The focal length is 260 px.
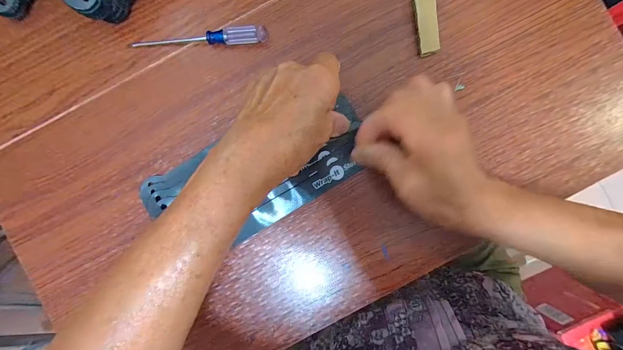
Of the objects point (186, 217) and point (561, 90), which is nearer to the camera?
point (186, 217)

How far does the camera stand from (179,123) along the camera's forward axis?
0.244 metres

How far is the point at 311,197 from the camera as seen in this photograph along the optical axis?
24.1 centimetres

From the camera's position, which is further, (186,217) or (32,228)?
(32,228)

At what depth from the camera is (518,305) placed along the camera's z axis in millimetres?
303

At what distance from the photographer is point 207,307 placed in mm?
239

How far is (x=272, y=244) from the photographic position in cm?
24.2

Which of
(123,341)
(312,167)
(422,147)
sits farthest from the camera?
(312,167)

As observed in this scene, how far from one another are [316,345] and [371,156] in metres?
0.236

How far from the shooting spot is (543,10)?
0.243 metres

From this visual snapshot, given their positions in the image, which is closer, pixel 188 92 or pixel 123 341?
pixel 123 341

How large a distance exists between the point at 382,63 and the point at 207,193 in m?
0.191

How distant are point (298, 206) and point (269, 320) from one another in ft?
0.349

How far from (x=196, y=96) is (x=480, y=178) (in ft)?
0.807

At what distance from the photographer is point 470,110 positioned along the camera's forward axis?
241mm

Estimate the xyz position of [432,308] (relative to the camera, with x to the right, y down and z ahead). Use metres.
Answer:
(0.119, 0.132, 0.259)

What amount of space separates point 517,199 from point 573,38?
0.175m

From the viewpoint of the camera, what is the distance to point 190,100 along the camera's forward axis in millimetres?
243

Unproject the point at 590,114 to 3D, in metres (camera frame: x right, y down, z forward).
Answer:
(0.256, -0.055, 0.241)

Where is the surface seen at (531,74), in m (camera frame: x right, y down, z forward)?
(0.203, -0.093, 0.243)

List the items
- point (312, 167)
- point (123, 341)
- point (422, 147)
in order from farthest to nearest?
point (312, 167) → point (422, 147) → point (123, 341)

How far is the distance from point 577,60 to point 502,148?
107mm

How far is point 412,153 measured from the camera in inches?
7.03
